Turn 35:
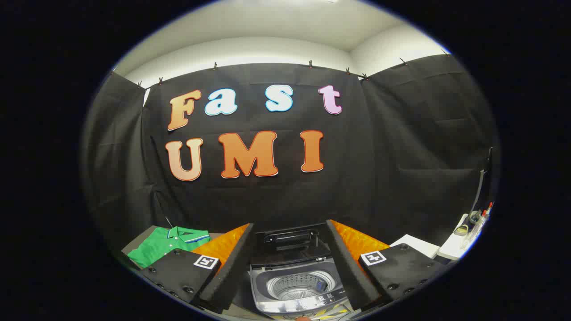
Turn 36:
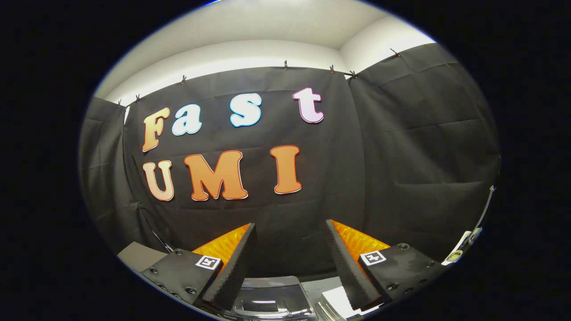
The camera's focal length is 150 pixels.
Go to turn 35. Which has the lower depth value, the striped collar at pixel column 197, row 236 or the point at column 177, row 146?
The striped collar at pixel column 197, row 236

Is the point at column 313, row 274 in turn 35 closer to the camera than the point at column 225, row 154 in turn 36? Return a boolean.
True

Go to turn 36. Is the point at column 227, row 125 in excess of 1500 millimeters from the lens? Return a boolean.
False

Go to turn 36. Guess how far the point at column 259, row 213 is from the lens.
Around 846 millimeters

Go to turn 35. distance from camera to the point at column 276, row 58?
Around 954 millimeters

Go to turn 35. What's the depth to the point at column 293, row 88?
Around 970 millimeters

